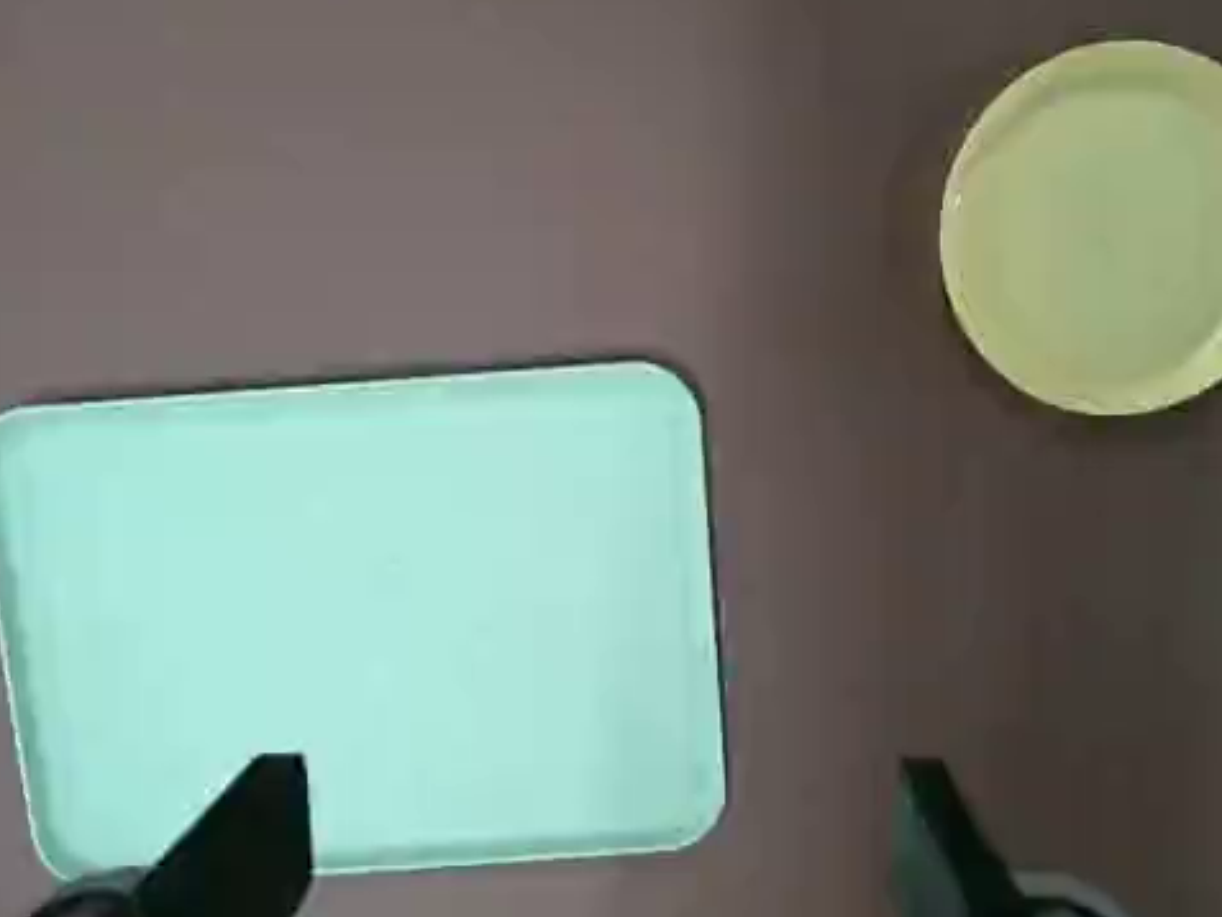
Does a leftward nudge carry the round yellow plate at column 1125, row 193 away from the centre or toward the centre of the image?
Toward the centre
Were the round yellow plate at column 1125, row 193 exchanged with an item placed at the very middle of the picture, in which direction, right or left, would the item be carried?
Right
